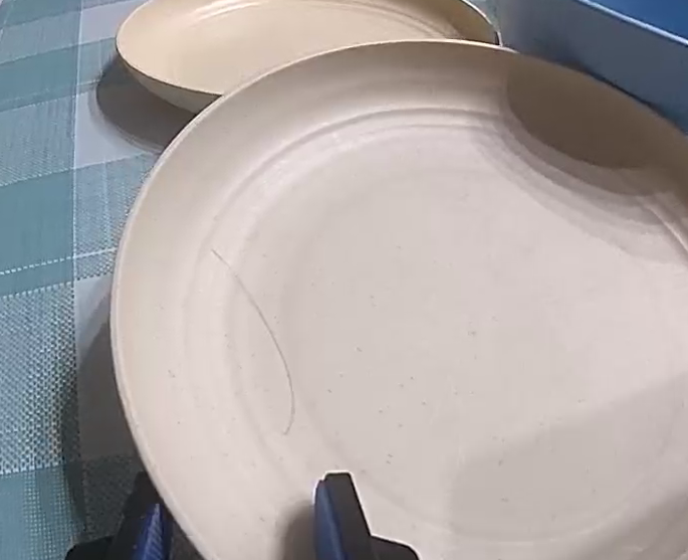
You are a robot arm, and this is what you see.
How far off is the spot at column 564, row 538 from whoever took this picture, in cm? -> Its depth is about 15.6cm.
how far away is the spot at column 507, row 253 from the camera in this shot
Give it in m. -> The camera is 0.217m from the spot at column 507, row 253.
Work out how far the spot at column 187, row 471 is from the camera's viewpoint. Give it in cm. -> The spot at column 187, row 471 sits about 13.0cm away.
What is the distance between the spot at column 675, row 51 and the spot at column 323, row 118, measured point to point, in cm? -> My estimate is 14.3cm.
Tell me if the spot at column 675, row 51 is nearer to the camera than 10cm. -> nope
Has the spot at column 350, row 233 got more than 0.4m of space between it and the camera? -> nope
